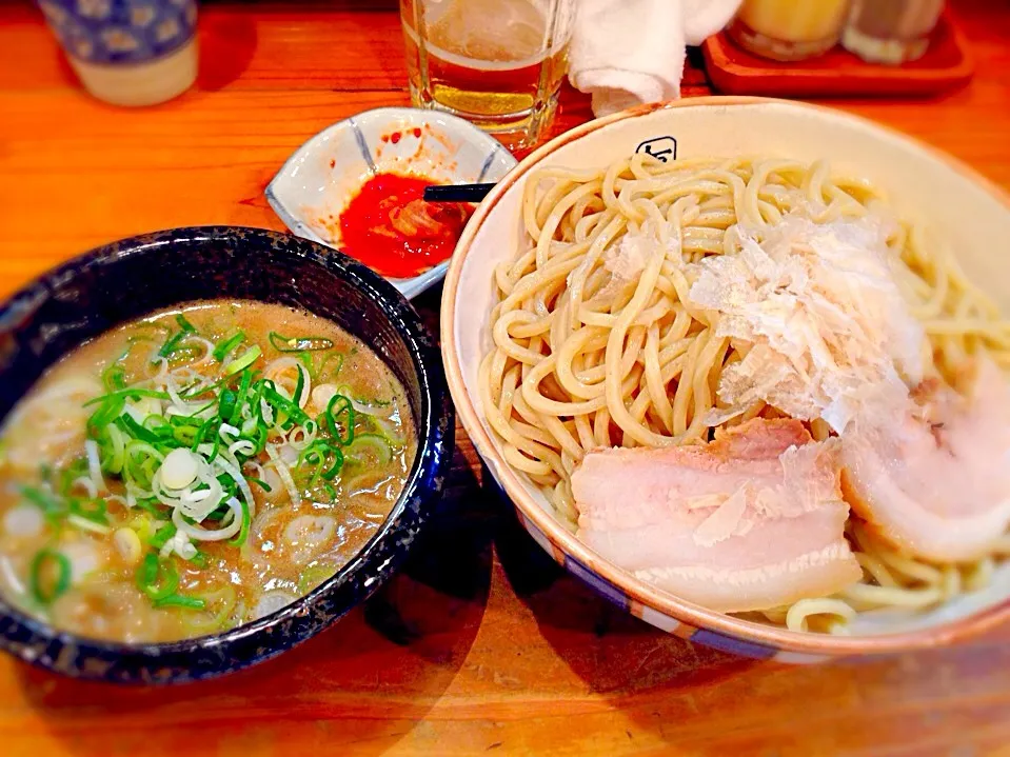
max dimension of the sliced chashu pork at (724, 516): 8.1cm
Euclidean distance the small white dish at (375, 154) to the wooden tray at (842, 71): 21.3cm
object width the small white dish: 9.7cm
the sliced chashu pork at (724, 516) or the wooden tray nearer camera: The sliced chashu pork
